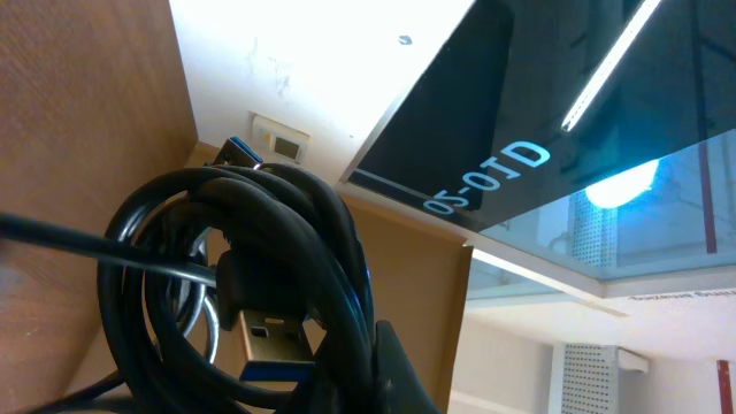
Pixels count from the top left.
> Depth to the point at (x=630, y=45), please.
a) 67 centimetres b) 46 centimetres
b)
> the point at (x=668, y=168) vs the point at (x=421, y=16), which is further away
a) the point at (x=421, y=16) b) the point at (x=668, y=168)
b)
> If I'm looking through this camera, how far away is the point at (x=699, y=340)?
a) 128 centimetres b) 530 centimetres c) 205 centimetres d) 330 centimetres
a)
> Find the distance between the point at (x=86, y=332) and the camera.
a) 70 centimetres b) 139 centimetres
a)
> Which is closer: the point at (x=521, y=258), the point at (x=546, y=369)?
a) the point at (x=521, y=258) b) the point at (x=546, y=369)
a)
